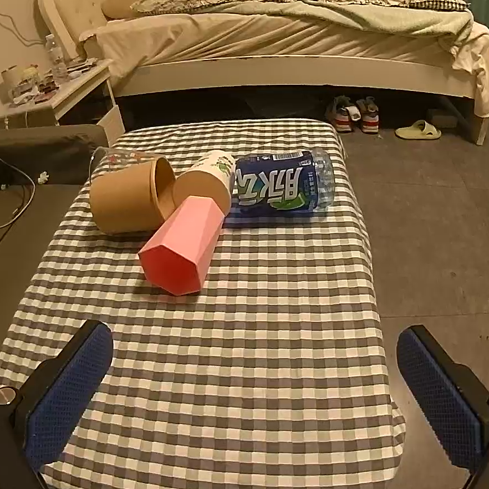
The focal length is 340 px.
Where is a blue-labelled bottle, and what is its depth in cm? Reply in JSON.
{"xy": [285, 185], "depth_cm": 37.5}
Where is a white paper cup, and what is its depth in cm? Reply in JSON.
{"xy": [208, 181], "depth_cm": 37.7}
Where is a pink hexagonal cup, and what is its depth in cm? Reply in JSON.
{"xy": [179, 250], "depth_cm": 30.2}
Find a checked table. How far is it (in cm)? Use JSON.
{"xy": [229, 381], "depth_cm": 27.0}
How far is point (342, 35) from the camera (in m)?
1.237
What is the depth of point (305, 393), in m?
0.256
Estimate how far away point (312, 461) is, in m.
0.213
